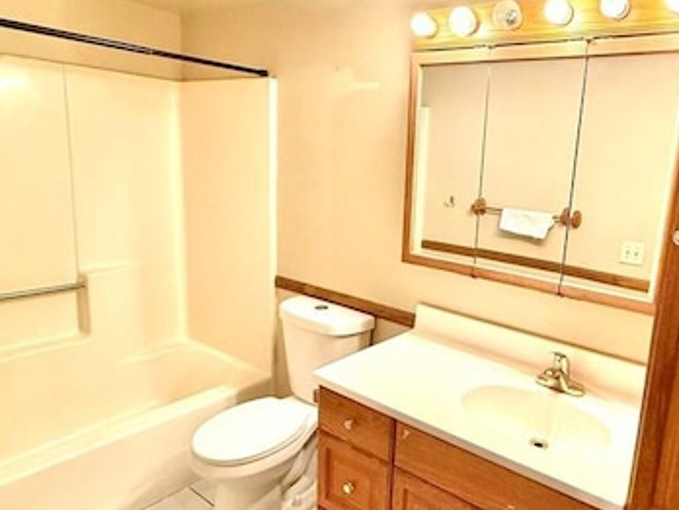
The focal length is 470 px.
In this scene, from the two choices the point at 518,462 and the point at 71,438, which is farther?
the point at 71,438

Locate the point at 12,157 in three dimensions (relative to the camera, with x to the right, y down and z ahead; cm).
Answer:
(-133, -41, 238)

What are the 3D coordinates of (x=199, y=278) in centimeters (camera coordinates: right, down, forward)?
(-72, 13, 286)

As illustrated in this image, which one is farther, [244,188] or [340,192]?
[244,188]

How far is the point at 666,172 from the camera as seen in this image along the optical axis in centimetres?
116

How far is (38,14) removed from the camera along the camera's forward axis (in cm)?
236

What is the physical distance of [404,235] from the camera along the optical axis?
1817 millimetres

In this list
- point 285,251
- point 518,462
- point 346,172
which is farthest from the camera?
point 285,251

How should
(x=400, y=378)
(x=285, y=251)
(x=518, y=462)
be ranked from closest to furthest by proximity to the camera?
(x=518, y=462)
(x=400, y=378)
(x=285, y=251)

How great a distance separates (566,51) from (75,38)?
166 cm

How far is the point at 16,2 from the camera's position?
2.31 meters

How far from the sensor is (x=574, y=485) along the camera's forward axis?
3.01 feet

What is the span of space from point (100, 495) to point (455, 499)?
1530 mm

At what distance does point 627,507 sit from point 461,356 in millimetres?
779

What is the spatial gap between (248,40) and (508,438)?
2.11 metres

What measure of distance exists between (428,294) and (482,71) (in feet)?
2.70

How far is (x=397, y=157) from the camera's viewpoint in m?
1.82

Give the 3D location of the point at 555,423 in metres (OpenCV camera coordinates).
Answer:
(0.65, 0.50, 1.30)

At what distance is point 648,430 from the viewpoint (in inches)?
31.3

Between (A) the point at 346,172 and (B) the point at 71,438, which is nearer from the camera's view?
(A) the point at 346,172

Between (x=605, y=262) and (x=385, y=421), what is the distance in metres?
0.81

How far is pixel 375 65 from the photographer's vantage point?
6.04 ft

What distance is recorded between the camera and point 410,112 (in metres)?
1.73
